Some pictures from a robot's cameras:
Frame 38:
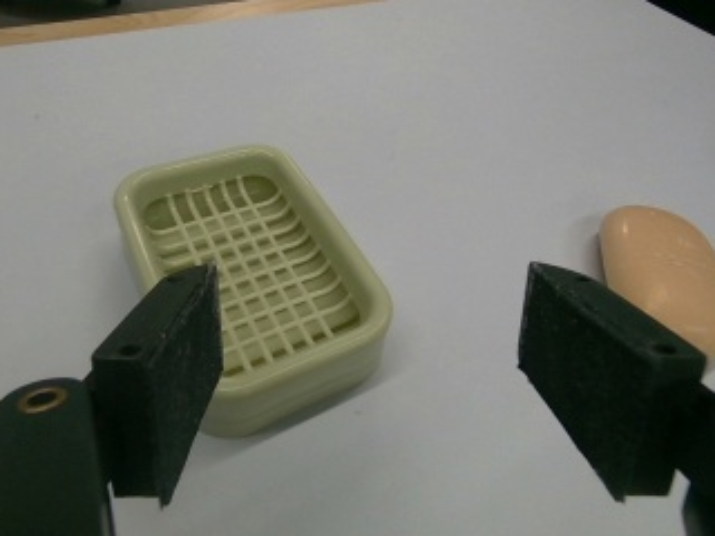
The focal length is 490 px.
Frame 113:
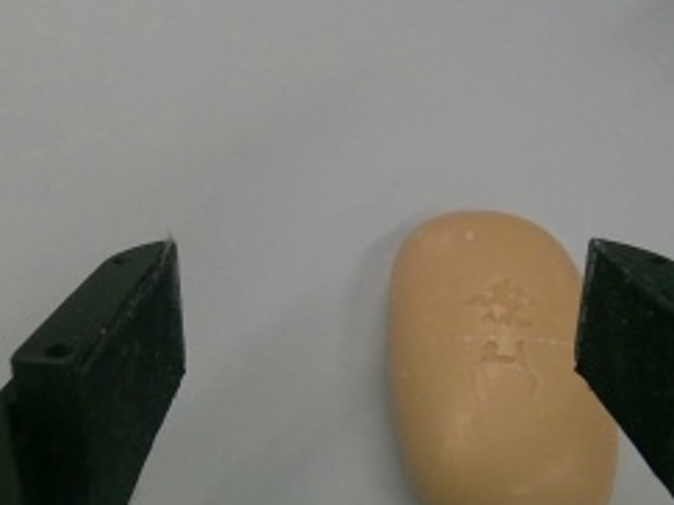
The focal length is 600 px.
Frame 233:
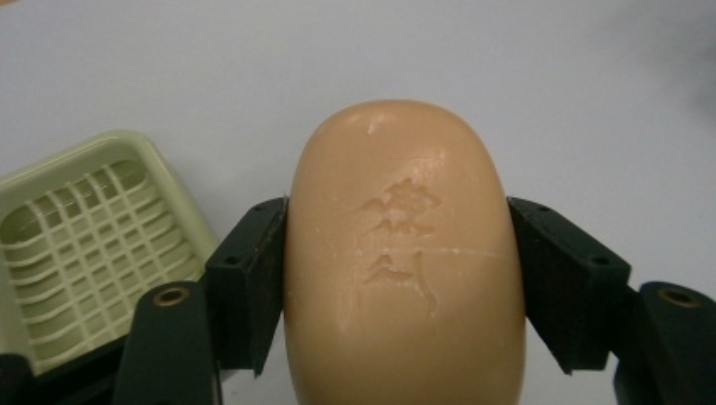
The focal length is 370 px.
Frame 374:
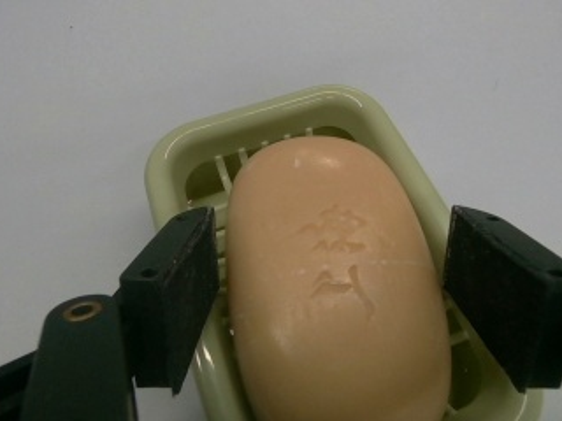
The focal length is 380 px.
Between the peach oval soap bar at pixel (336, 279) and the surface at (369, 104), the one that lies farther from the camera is the surface at (369, 104).
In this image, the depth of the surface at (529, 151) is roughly 162 millimeters.
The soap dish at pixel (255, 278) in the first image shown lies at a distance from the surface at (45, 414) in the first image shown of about 149 millimeters.
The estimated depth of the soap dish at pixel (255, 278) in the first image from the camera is 209 millimeters.
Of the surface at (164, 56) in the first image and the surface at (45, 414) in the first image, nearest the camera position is the surface at (45, 414) in the first image.
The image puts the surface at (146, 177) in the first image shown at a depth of 212 millimeters.
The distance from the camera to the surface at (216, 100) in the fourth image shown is 177 millimeters.
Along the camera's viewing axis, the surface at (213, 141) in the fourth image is 133 millimeters out.
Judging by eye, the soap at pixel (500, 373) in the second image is 145 millimeters from the camera.
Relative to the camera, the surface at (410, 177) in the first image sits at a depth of 292 millimeters.
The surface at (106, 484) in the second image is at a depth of 71 millimeters.
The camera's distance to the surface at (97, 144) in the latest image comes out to 168 millimeters.
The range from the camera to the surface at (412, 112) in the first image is 336 millimeters.
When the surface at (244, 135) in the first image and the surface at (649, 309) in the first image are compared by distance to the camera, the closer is the surface at (649, 309) in the first image.
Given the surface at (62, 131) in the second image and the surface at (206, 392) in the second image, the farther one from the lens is the surface at (62, 131) in the second image.
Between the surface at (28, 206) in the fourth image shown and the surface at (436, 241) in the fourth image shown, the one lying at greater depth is the surface at (28, 206) in the fourth image shown.
